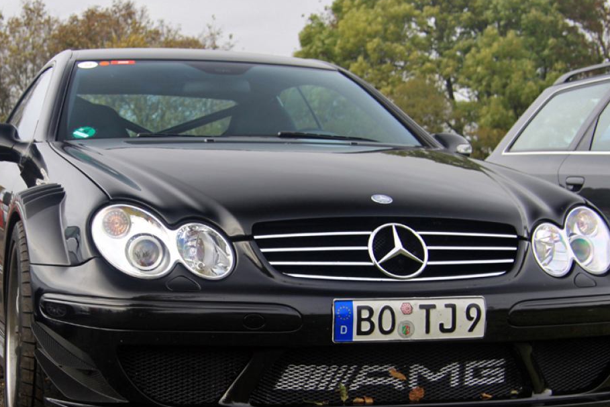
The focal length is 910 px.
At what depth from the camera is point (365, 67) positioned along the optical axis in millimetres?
38385

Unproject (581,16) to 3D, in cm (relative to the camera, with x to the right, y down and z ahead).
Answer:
(1051, -712, 3466)

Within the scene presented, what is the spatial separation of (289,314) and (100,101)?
1.71 meters

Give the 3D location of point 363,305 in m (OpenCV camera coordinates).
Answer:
(0.16, 0.29, 2.55)

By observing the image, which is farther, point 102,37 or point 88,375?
point 102,37

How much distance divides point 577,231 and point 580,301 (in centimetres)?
31

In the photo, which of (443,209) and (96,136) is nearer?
(443,209)

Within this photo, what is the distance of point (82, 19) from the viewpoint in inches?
1587

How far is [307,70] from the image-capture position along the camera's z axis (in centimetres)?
450

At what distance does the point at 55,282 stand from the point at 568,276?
1559 millimetres

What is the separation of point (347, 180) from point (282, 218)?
0.36m

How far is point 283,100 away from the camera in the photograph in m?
4.13

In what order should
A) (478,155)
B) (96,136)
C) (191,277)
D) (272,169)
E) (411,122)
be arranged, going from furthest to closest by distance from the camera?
(478,155) → (411,122) → (96,136) → (272,169) → (191,277)

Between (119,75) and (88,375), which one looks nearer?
(88,375)

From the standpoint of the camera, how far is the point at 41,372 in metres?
2.76

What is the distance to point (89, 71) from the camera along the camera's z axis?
4.02 metres

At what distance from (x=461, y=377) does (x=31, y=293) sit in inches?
52.4

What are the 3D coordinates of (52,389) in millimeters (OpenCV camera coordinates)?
(-747, 549, 2669)

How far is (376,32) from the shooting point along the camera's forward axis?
127 feet

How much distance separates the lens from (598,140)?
5465mm

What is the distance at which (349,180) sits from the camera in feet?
9.65

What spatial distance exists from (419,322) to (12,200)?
5.35 ft

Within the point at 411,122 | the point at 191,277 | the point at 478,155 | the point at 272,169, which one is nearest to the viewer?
the point at 191,277
